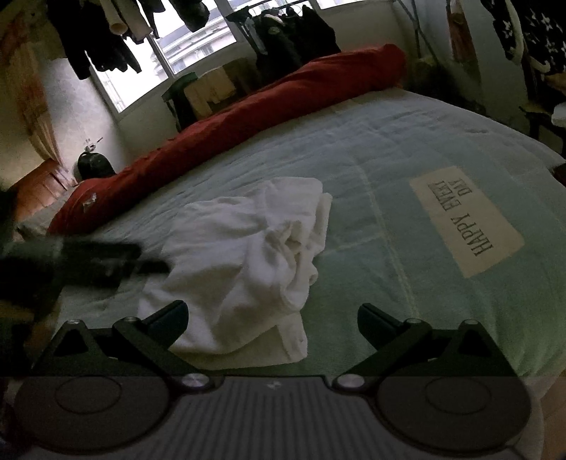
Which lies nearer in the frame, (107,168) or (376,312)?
(376,312)

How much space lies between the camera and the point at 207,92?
1.758 metres

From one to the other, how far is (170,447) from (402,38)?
2.614 m

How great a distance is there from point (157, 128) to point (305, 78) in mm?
2378

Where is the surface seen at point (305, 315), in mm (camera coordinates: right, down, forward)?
(27, 60, 215)

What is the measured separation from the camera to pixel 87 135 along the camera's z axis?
2.132 meters

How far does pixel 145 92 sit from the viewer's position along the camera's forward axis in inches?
97.35

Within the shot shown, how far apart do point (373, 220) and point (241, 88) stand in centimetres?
200.7

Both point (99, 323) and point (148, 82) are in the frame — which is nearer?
point (99, 323)

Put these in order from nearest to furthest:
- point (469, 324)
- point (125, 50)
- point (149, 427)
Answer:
1. point (149, 427)
2. point (469, 324)
3. point (125, 50)

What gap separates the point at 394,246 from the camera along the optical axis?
0.745 ft

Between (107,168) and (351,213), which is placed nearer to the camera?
(351,213)

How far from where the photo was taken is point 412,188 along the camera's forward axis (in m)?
0.276

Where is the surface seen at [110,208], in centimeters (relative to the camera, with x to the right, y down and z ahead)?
(-69.7, -15.2, 97.7)

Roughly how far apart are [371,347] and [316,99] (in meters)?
0.804

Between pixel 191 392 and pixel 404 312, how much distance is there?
17.1cm

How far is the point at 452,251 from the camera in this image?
0.629ft

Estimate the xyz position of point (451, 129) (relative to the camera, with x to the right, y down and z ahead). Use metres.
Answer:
(0.297, -0.190, 0.338)

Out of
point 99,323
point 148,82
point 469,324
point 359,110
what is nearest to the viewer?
point 469,324

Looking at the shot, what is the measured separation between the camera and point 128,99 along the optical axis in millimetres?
2538

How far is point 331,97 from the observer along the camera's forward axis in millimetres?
759

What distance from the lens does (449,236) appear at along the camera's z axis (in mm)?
204

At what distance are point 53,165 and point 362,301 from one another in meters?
2.447
